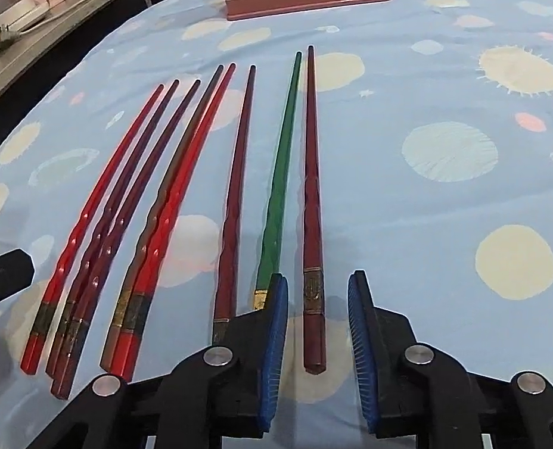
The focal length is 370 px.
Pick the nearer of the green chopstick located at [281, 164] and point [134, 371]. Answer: point [134, 371]
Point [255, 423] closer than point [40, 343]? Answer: yes
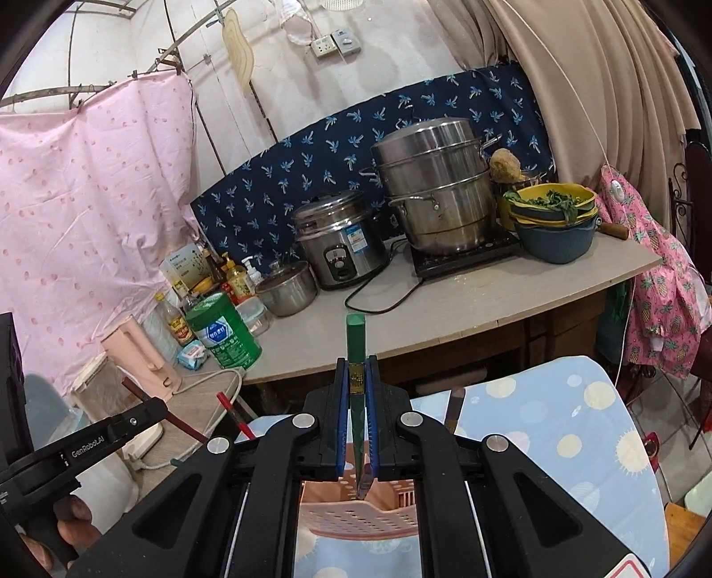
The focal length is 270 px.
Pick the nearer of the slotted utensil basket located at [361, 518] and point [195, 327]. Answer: the slotted utensil basket located at [361, 518]
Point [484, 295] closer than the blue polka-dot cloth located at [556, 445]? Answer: no
